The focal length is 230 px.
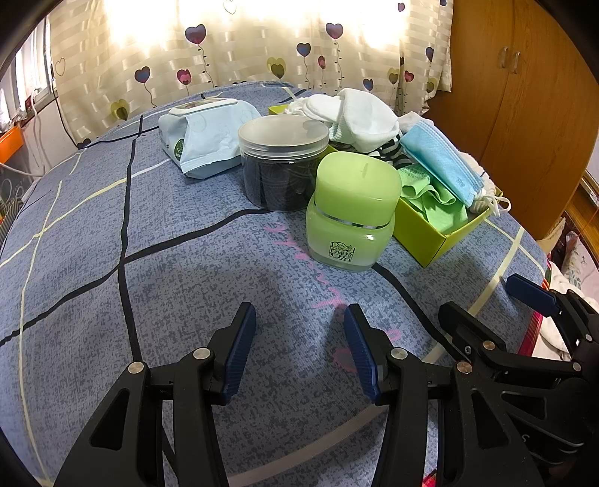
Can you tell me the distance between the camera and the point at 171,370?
2.64 inches

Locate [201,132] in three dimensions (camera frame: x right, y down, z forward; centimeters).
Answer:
(-8.8, -10.8, 17.6)

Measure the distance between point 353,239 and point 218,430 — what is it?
123mm

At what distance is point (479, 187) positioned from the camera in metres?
0.153

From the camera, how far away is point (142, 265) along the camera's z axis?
0.141 metres

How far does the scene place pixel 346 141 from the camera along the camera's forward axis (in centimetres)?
17.1

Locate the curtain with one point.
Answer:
(232,49)

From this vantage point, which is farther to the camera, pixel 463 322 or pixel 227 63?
pixel 227 63

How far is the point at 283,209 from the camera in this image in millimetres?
181

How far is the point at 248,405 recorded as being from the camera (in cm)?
9.2

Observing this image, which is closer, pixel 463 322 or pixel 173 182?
pixel 463 322

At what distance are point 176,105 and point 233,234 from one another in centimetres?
50.2

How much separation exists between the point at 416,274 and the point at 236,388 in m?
0.132

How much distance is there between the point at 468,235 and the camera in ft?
0.569

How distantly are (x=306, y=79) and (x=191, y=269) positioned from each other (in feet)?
2.244

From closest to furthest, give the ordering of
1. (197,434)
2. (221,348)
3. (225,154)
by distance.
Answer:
(197,434)
(221,348)
(225,154)

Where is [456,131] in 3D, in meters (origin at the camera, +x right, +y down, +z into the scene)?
(0.649, -0.490, 0.682)

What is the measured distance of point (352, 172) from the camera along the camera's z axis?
0.116 m
